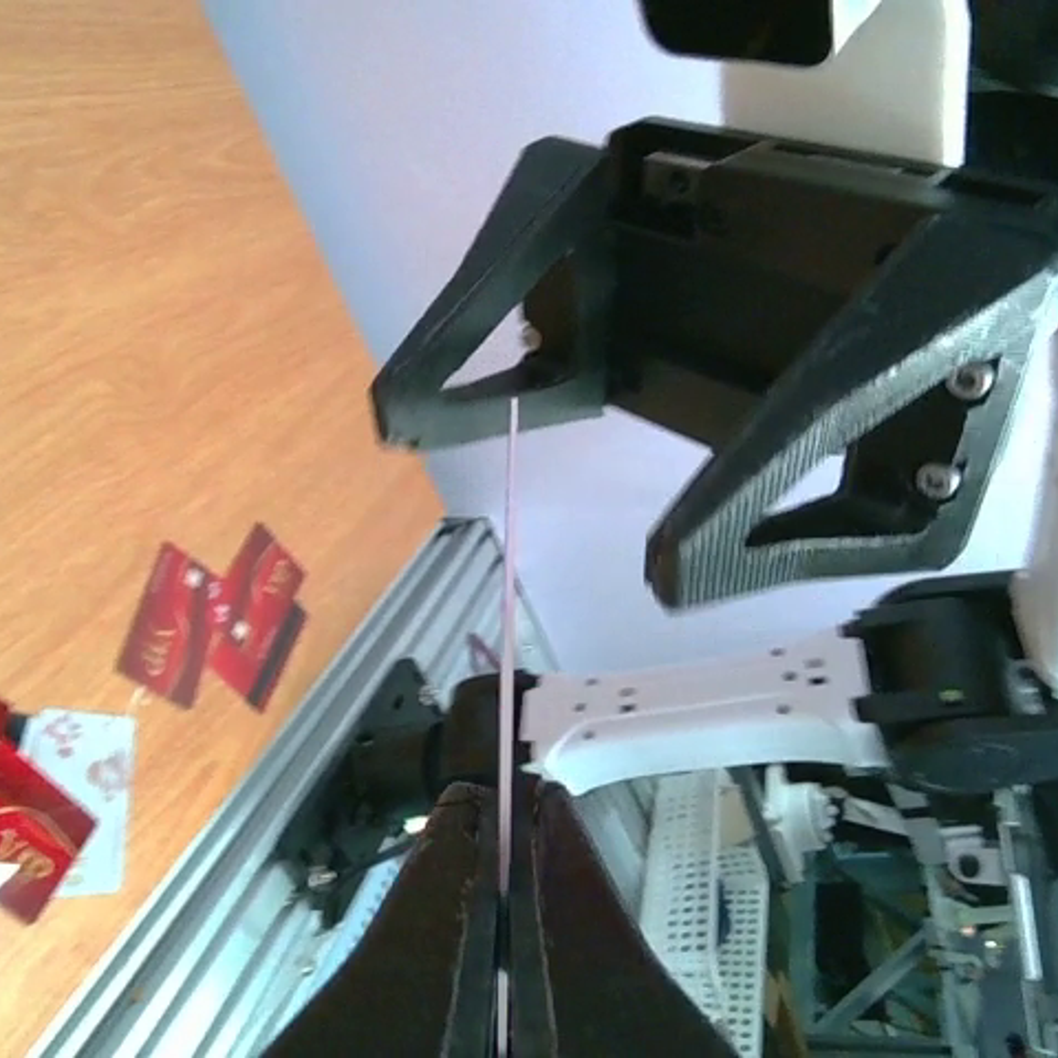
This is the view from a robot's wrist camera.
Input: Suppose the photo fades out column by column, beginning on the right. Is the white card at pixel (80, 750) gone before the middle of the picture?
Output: no
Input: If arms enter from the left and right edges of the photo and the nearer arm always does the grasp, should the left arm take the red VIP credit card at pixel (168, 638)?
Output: yes
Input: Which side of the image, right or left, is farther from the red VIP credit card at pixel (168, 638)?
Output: right
